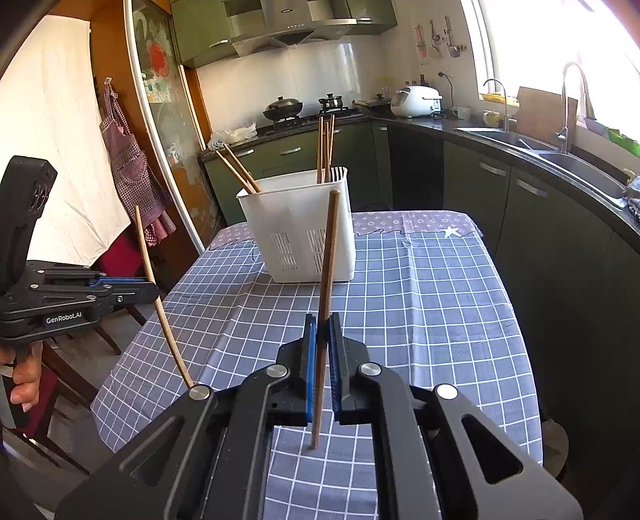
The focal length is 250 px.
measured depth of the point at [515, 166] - 0.53m
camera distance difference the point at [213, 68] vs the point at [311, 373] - 1.43m
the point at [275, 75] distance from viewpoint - 1.67m
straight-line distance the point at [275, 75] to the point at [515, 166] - 2.03m
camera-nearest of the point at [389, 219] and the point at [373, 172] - the point at [389, 219]
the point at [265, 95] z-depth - 1.77m
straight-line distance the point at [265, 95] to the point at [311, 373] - 2.32m
